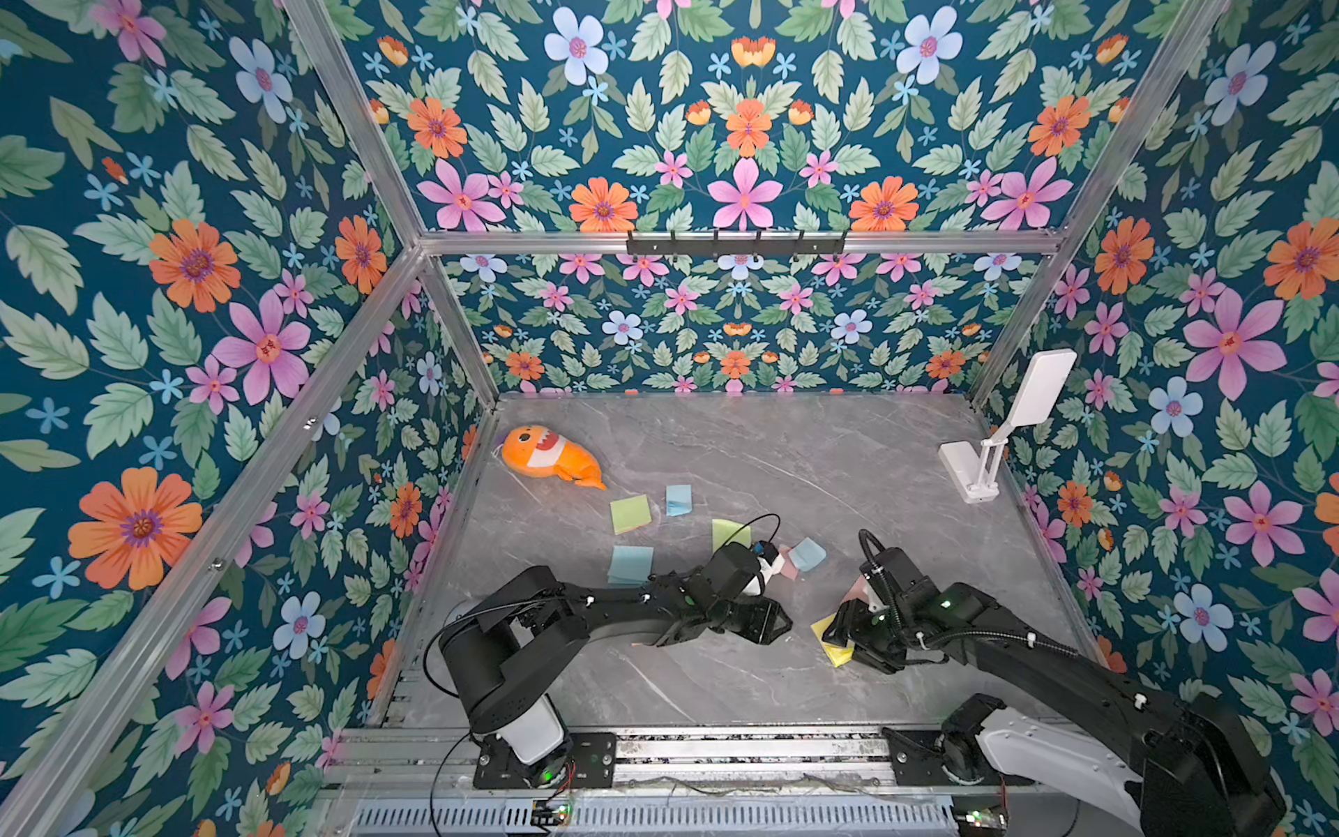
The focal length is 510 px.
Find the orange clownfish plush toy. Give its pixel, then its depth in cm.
(533, 450), 100.9 cm
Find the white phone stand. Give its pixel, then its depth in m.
(976, 473), 1.009 m
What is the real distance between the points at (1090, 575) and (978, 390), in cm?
47.3
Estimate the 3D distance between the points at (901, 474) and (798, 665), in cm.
46.6
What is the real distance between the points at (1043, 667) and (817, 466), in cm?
62.2
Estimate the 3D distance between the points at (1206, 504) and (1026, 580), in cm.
30.2
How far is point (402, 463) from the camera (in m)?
0.947
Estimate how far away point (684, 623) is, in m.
0.639
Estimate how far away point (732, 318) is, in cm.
111.1
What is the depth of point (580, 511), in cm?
102.7
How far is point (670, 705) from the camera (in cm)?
80.8
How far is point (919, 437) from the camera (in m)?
1.152
